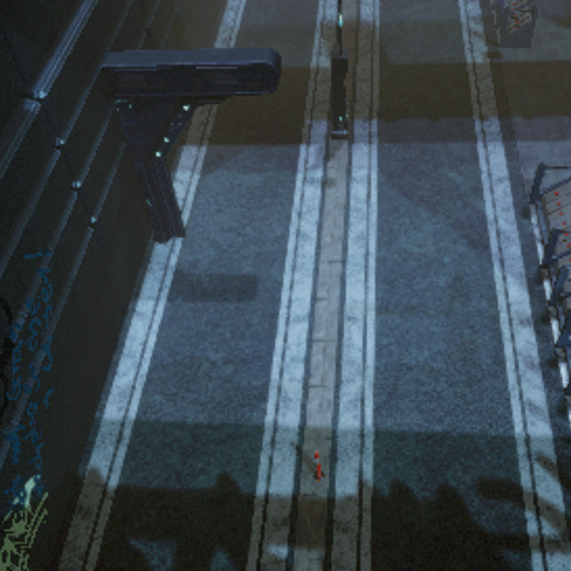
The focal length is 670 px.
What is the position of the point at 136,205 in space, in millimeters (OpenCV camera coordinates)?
(-3685, -1923, 16765)

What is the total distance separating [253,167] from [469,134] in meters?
6.33

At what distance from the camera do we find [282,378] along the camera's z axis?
14.4 metres

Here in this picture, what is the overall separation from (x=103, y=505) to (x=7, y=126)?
7.11 metres

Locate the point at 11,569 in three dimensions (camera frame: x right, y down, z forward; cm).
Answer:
(-453, 472, 1065)

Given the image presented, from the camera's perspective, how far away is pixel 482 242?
54.9ft

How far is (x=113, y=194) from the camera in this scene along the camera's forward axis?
1472cm

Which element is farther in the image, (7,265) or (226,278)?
(226,278)

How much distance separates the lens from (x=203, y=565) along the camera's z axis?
11.7 m

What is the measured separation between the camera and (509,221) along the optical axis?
56.2ft

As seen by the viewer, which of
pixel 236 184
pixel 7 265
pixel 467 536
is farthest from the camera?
pixel 236 184

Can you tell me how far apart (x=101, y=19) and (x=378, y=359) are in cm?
910

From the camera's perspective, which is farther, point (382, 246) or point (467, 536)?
point (382, 246)

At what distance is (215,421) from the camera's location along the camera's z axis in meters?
13.8

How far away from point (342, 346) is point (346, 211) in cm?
452

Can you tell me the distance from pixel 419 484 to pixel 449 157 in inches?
398

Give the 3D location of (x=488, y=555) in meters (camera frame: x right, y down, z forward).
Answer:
(3.62, 4.82, 11.46)

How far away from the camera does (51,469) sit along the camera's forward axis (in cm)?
1209

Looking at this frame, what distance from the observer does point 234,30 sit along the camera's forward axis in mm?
24979

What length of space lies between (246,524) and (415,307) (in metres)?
6.37

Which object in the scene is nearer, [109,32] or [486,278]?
[109,32]

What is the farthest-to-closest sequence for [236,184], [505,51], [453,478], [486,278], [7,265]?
[505,51] → [236,184] → [486,278] → [453,478] → [7,265]

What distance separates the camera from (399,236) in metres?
17.1
